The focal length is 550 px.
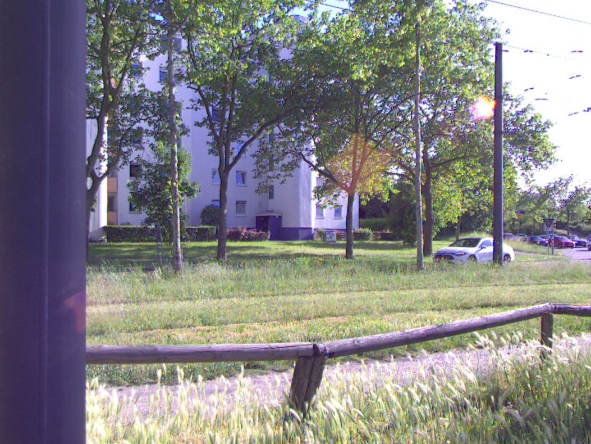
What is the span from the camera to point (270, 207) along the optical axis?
53.8 meters

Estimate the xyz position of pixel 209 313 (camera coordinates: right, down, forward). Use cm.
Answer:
(-134, 137, 849)

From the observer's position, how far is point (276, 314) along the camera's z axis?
29.0 feet

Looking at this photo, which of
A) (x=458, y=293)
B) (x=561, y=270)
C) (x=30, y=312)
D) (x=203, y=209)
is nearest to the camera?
(x=30, y=312)

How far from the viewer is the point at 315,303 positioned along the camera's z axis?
9.69 m

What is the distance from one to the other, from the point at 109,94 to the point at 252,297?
43.7 feet

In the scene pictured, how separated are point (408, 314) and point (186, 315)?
11.3 feet

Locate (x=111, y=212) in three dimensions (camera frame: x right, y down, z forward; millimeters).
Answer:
(-15208, -789, 44776)

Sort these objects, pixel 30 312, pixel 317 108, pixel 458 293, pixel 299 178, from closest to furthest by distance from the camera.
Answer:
pixel 30 312 → pixel 458 293 → pixel 317 108 → pixel 299 178

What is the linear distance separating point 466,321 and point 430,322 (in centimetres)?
67

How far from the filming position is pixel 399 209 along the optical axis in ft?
161

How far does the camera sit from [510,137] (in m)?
31.8

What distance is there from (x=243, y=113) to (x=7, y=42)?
2396 centimetres

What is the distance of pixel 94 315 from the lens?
7578mm

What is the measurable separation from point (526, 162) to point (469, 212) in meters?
36.5

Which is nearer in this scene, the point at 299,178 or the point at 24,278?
the point at 24,278

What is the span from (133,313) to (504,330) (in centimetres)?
530

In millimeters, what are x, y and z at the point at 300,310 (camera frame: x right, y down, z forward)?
(71, 1384, 9017)

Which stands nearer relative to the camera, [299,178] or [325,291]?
[325,291]

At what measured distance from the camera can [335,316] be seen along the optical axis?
28.0 feet

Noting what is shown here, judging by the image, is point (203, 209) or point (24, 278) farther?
point (203, 209)

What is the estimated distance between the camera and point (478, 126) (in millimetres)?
35720

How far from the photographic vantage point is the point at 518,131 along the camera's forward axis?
31.6 metres
